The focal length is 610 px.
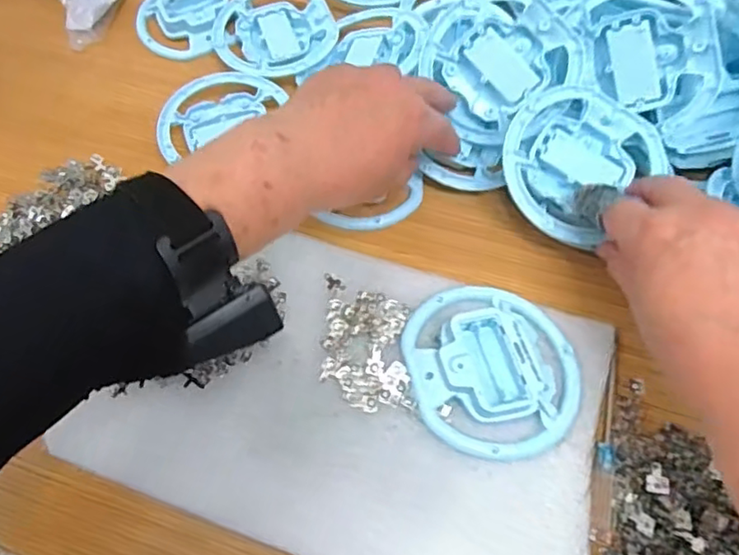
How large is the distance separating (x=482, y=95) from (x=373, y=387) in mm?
229

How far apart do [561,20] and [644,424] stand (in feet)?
0.873

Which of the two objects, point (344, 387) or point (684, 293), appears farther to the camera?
point (344, 387)

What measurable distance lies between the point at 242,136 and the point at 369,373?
0.169 metres

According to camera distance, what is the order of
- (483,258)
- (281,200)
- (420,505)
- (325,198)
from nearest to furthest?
(281,200) → (325,198) → (420,505) → (483,258)

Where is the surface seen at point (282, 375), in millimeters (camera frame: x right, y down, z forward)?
(-56, 60, 382)

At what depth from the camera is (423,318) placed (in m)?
0.406

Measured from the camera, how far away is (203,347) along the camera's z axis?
30.6 cm

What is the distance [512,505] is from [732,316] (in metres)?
0.147

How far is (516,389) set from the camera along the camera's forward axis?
38.2 centimetres

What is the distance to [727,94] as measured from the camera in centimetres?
45.0

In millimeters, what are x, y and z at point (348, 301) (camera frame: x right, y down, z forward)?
(-16, 15, 409)

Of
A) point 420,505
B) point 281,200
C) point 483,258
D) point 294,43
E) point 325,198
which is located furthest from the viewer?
point 294,43

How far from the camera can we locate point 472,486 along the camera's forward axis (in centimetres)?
36.8

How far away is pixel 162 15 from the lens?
1.663 ft

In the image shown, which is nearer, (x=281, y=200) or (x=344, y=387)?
(x=281, y=200)

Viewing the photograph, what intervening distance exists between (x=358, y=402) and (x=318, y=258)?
0.100m

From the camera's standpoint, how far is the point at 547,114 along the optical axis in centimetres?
43.9

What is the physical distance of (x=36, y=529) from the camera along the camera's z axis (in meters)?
0.334

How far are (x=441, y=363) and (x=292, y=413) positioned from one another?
0.093m

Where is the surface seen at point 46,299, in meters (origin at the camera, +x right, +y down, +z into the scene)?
(-0.148, 0.011, 0.260)

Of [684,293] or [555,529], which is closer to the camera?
[684,293]

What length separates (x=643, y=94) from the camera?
0.451m
